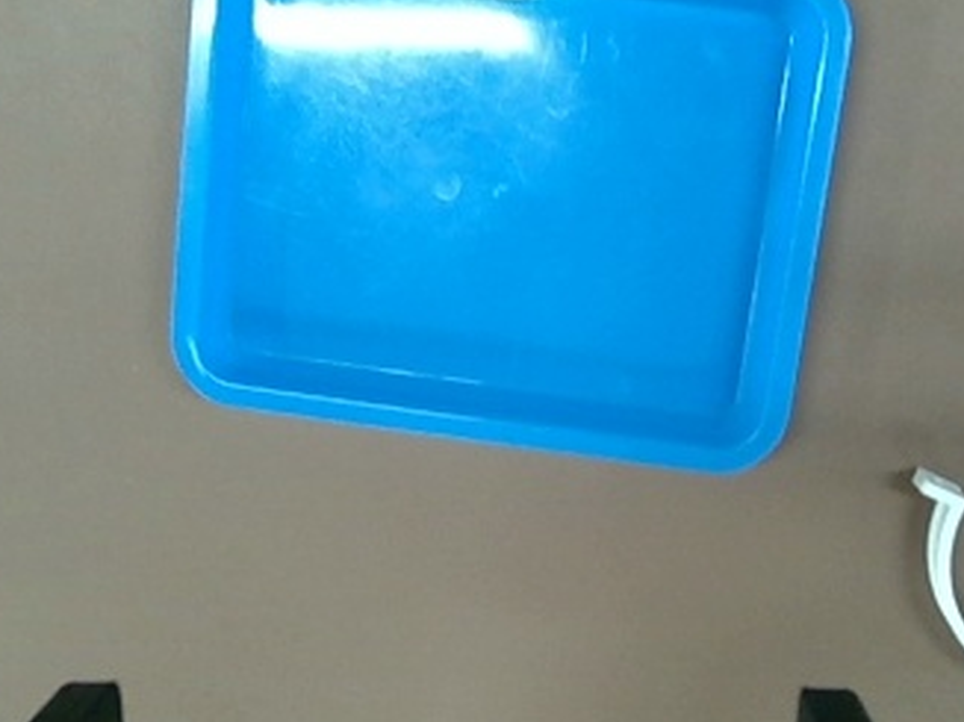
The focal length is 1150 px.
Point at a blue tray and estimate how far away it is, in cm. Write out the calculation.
Position in the image: (193, 193)
Opposite edges: (183, 153), (825, 224)
Apparent span = √((825 - 183)² + (224 - 153)²) = 646 px
Actual span ≈ 33.7 cm
Depth = focal length × actual span / apparent span = 1150 × 33.7 / 646 = 60.0 cm
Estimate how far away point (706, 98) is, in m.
0.602
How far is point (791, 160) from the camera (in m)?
0.593
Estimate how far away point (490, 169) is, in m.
0.617
